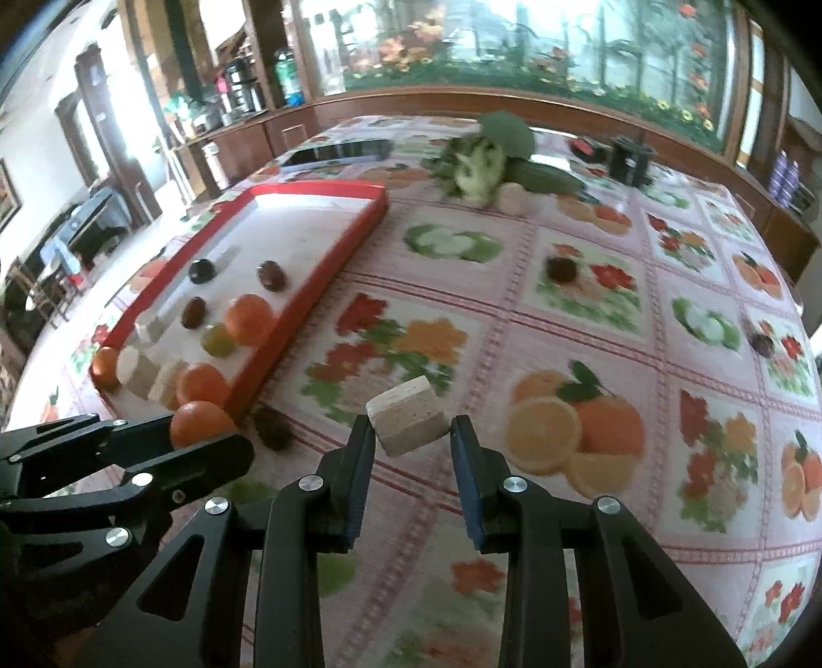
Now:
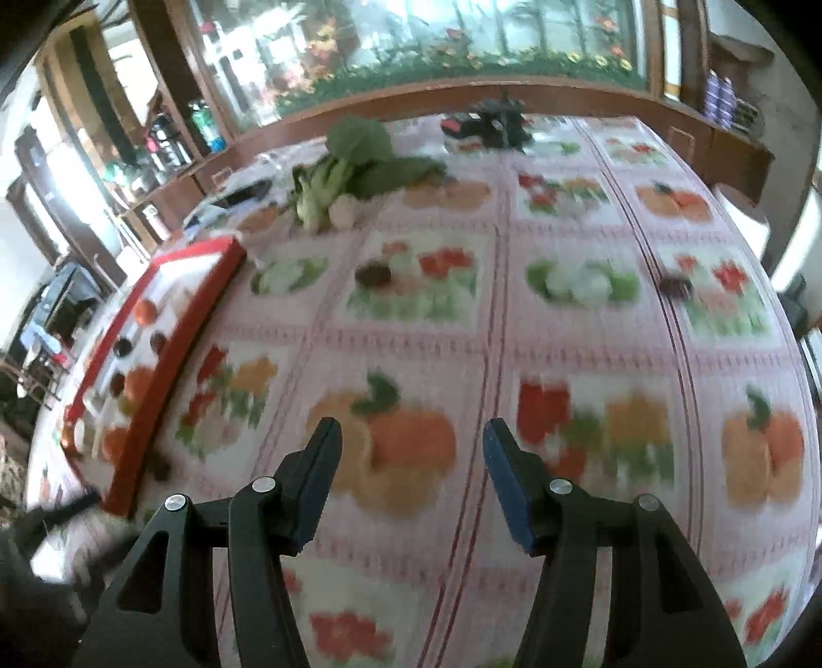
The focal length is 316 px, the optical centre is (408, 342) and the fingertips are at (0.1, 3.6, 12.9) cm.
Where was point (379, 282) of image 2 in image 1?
[563, 278]
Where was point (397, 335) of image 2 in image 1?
[588, 332]
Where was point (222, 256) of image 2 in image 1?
[372, 203]
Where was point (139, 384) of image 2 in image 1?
[253, 319]
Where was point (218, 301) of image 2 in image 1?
[356, 250]
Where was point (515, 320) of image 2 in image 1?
[670, 343]
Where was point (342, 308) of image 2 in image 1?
[531, 293]
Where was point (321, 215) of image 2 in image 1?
[488, 194]
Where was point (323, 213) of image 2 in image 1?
[490, 193]
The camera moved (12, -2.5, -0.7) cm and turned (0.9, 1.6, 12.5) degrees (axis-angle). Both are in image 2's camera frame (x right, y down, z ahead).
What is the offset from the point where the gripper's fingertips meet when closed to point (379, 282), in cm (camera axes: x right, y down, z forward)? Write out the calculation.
Same point in image 1: (563, 278)
Lens distortion: too large to triangulate
Depth ≈ 23.0 cm
Right of the camera = (x - centre x) · depth / focal length = (379 - 408) · 23.0 / 316 = -2.1 cm
Down from the camera = (y - centre y) · depth / focal length = (282 - 342) · 23.0 / 316 = -4.4 cm
Offset = (right, down, depth) - fingertips = (-2.1, -4.4, 23.0) - (0.1, 3.6, 12.9) = (-2.2, -8.0, 10.1) cm
Between the fingers? no
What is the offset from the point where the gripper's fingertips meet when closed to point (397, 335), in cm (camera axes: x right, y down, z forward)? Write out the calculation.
Same point in image 1: (588, 332)
Lens distortion: too large to triangulate
Depth ≈ 19.9 cm
Right of the camera = (x - centre x) · depth / focal length = (397 - 408) · 19.9 / 316 = -0.7 cm
Down from the camera = (y - centre y) · depth / focal length = (335 - 342) · 19.9 / 316 = -0.4 cm
Offset = (right, down, depth) - fingertips = (-0.7, -0.4, 19.9) - (0.1, 3.6, 12.9) = (-0.8, -4.0, 7.0) cm
Between the fingers? no
